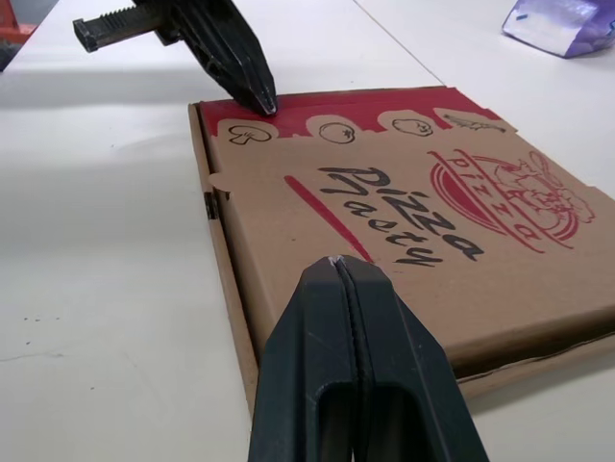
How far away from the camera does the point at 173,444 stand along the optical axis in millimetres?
130

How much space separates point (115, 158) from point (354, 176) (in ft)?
0.552

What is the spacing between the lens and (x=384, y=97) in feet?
0.755

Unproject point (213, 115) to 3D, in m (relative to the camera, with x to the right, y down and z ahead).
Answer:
(-0.055, -0.069, 0.217)

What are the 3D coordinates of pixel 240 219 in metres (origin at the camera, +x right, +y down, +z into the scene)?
(-0.026, -0.005, 0.144)

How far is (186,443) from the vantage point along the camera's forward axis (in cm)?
13.1

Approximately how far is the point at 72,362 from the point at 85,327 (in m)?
0.016

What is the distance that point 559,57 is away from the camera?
0.447 m

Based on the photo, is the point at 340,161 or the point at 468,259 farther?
the point at 340,161

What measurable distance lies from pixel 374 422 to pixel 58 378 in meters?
0.138

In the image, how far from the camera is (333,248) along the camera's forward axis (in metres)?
0.134

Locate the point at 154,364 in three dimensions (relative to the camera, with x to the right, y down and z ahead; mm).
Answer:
(-62, 53, 150)

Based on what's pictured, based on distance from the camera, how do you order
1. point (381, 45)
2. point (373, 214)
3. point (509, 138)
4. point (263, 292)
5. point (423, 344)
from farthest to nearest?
1. point (381, 45)
2. point (509, 138)
3. point (373, 214)
4. point (263, 292)
5. point (423, 344)

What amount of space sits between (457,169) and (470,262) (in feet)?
0.205

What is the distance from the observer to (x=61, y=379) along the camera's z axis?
0.470 ft

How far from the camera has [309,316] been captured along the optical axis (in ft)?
0.221

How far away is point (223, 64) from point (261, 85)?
0.076 ft

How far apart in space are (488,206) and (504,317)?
0.061 meters

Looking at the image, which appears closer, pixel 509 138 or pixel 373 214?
pixel 373 214

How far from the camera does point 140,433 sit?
0.132 metres

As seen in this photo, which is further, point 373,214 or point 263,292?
point 373,214

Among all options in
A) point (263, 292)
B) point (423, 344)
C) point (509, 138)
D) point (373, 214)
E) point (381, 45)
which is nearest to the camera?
point (423, 344)

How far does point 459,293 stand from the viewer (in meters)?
0.125
